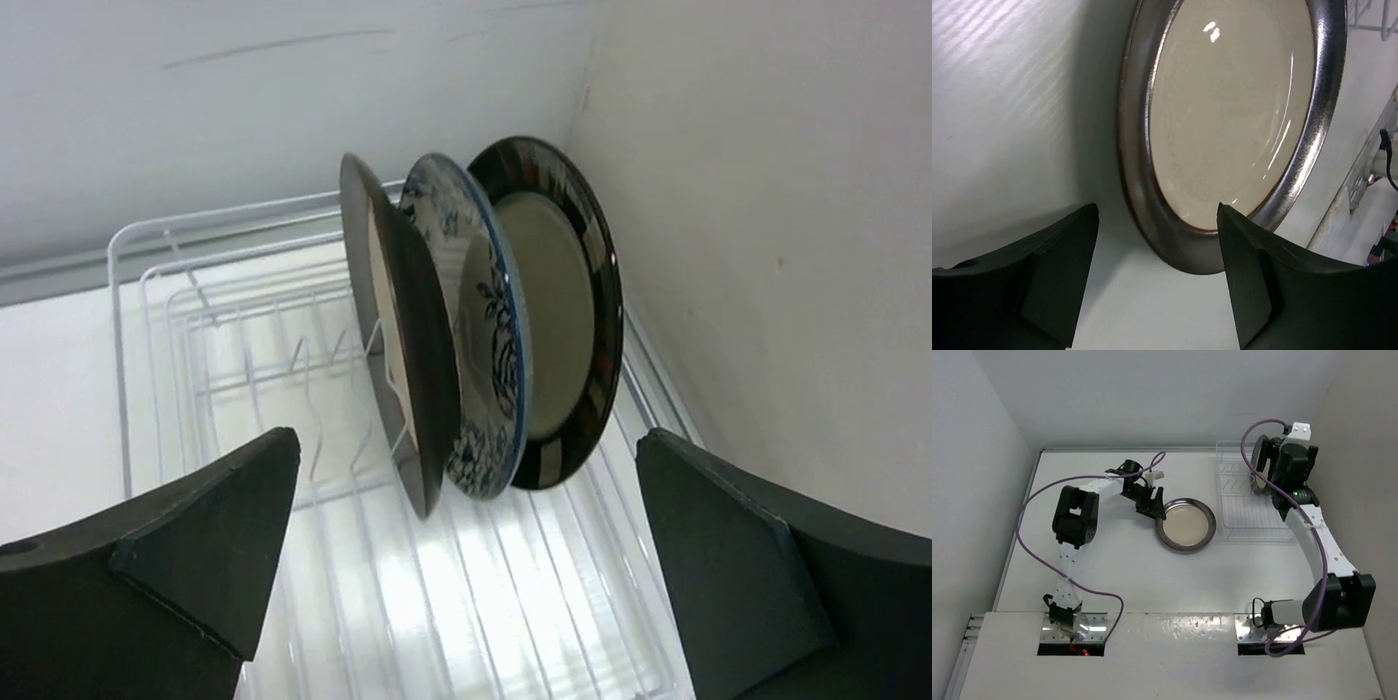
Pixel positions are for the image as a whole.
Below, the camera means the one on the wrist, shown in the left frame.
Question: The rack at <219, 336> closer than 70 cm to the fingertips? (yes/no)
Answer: Yes.

